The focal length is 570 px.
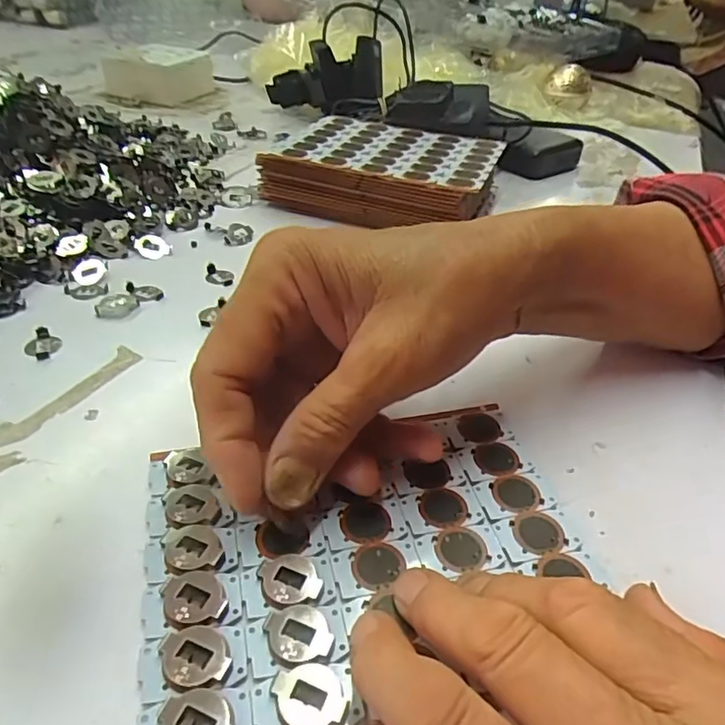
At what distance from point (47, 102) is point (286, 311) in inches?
12.46

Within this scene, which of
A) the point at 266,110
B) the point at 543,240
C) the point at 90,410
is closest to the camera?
the point at 543,240

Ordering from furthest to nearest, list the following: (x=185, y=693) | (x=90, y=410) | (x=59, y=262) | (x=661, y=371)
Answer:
(x=59, y=262) → (x=661, y=371) → (x=90, y=410) → (x=185, y=693)

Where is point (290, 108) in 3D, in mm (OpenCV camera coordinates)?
(-78, -275, 618)

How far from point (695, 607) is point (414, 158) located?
1.081 ft

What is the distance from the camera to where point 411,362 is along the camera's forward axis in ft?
0.594

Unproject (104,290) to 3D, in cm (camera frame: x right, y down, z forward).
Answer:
(-14.5, -4.0, 32.1)

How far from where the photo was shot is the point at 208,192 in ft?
1.414

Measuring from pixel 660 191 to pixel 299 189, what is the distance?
0.230 meters

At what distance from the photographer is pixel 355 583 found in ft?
0.620

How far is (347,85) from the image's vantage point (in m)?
0.601

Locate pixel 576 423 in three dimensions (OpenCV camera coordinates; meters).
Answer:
(0.097, 0.028, 0.258)

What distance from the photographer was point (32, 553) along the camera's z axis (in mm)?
193

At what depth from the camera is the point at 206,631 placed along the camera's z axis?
0.169 metres

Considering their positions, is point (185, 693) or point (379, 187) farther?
point (379, 187)

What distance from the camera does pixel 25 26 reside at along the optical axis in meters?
0.889

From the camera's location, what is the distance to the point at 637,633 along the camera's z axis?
0.421ft

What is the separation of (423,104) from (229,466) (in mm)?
377

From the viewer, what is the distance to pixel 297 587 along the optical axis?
0.605ft

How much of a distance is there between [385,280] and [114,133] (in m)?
0.331

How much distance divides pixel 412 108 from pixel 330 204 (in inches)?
5.15

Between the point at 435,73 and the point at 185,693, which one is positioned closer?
the point at 185,693

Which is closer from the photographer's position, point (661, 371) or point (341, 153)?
point (661, 371)
